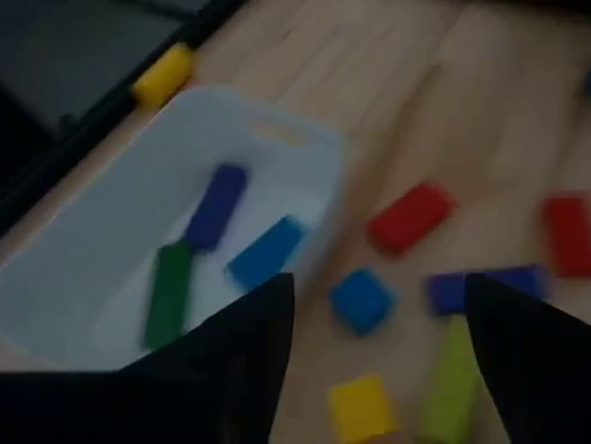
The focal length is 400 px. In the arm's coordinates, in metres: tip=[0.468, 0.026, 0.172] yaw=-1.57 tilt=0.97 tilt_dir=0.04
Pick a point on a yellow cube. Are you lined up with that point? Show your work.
Yellow cube: pixel (360, 403)
Going straight down, the gripper lands at: (382, 400)
Error right in the image ≈ -0.012 m
Error up in the image ≈ -0.001 m
Image right, in the arm's axes = (cos(yaw), sin(yaw)) = (cos(-1.57), sin(-1.57)) = (0.001, -1.000)
Image up, in the arm's axes = (-sin(yaw), cos(yaw)) = (1.000, 0.001)
Move = error right × image right + error up × image up = -0.012 × (0.001, -1.000) + (-0.001) × (1.000, 0.001) = (-0.001, 0.012) m
Target = tip + move = (0.468, 0.026) + (-0.001, 0.012) = (0.467, 0.038) m
Length of the move = √((-0.001)² + 0.012²) = 0.012 m
Lined up (within 0.02 m)? 0.012 < 0.02, so yes
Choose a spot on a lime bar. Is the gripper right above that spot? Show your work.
Lime bar: pixel (450, 375)
Going straight down, the gripper lands at: (382, 400)
Error right in the image ≈ 0.041 m
Error up in the image ≈ 0.016 m
Image right, in the arm's axes = (cos(yaw), sin(yaw)) = (cos(-1.57), sin(-1.57)) = (0.001, -1.000)
Image up, in the arm's axes = (-sin(yaw), cos(yaw)) = (1.000, 0.001)
Move = error right × image right + error up × image up = 0.041 × (0.001, -1.000) + 0.016 × (1.000, 0.001) = (0.016, -0.041) m
Target = tip + move = (0.468, 0.026) + (0.016, -0.041) = (0.484, -0.015) m
Length of the move = √(0.016² + (-0.041)²) = 0.044 m
Lined up (within 0.02 m)? 0.044 ≥ 0.02, so no
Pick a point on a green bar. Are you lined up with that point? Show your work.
Green bar: pixel (170, 294)
Going straight down, the gripper lands at: (382, 400)
Error right in the image ≈ -0.141 m
Error up in the image ≈ 0.073 m
Image right, in the arm's axes = (cos(yaw), sin(yaw)) = (cos(-1.57), sin(-1.57)) = (0.001, -1.000)
Image up, in the arm's axes = (-sin(yaw), cos(yaw)) = (1.000, 0.001)
Move = error right × image right + error up × image up = -0.141 × (0.001, -1.000) + 0.073 × (1.000, 0.001) = (0.073, 0.141) m
Target = tip + move = (0.468, 0.026) + (0.073, 0.141) = (0.541, 0.167) m
Length of the move = √(0.073² + 0.141²) = 0.159 m
Lined up (within 0.02 m)? 0.159 ≥ 0.02, so no
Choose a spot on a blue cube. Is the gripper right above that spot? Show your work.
Blue cube: pixel (360, 300)
Going straight down, the gripper lands at: (382, 400)
Error right in the image ≈ -0.010 m
Error up in the image ≈ 0.058 m
Image right, in the arm's axes = (cos(yaw), sin(yaw)) = (cos(-1.57), sin(-1.57)) = (0.001, -1.000)
Image up, in the arm's axes = (-sin(yaw), cos(yaw)) = (1.000, 0.001)
Move = error right × image right + error up × image up = -0.010 × (0.001, -1.000) + 0.058 × (1.000, 0.001) = (0.058, 0.010) m
Target = tip + move = (0.468, 0.026) + (0.058, 0.010) = (0.526, 0.036) m
Length of the move = √(0.058² + 0.010²) = 0.059 m
Lined up (within 0.02 m)? 0.059 ≥ 0.02, so no
